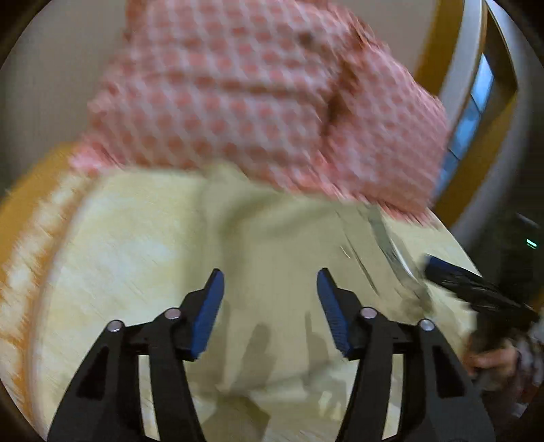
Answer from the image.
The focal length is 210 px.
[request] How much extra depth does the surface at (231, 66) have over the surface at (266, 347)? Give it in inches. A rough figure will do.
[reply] Taking the surface at (266, 347) as the reference, the surface at (231, 66) is farther away by 4 inches.
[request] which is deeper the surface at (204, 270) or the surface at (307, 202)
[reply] Depth comparison of the surface at (204, 270) and the surface at (307, 202): the farther is the surface at (307, 202).
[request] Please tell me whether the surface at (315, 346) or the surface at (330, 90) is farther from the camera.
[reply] Between the surface at (315, 346) and the surface at (330, 90), the one lying at greater depth is the surface at (330, 90).
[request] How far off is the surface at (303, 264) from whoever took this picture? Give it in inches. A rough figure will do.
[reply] From the look of it, the surface at (303, 264) is 9 inches from the camera.
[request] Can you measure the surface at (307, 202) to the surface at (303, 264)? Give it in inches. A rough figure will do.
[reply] The distance from the surface at (307, 202) to the surface at (303, 264) is 5 inches.
